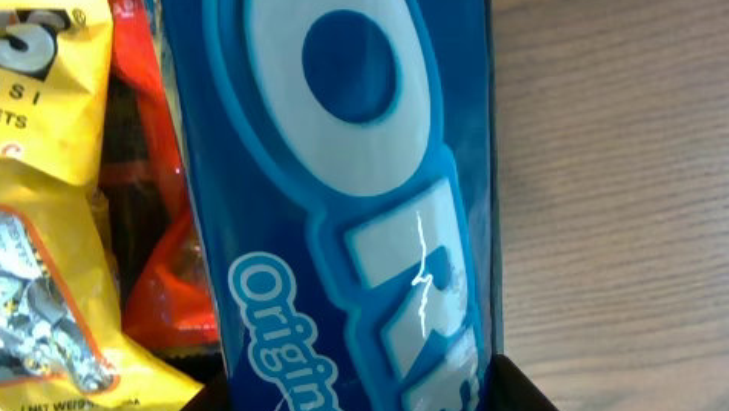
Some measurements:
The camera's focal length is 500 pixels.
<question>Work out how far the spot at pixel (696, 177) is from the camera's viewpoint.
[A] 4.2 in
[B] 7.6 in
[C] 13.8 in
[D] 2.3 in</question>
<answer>[B] 7.6 in</answer>
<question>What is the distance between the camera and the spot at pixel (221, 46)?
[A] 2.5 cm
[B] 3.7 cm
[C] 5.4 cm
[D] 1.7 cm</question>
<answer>[C] 5.4 cm</answer>
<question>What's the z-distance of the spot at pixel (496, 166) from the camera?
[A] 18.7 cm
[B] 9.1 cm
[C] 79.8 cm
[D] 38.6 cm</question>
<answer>[A] 18.7 cm</answer>
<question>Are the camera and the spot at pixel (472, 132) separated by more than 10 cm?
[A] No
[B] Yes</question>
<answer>[A] No</answer>
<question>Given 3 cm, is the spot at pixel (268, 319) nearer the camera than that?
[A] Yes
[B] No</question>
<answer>[B] No</answer>
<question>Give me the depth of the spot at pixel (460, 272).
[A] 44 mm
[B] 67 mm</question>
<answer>[B] 67 mm</answer>
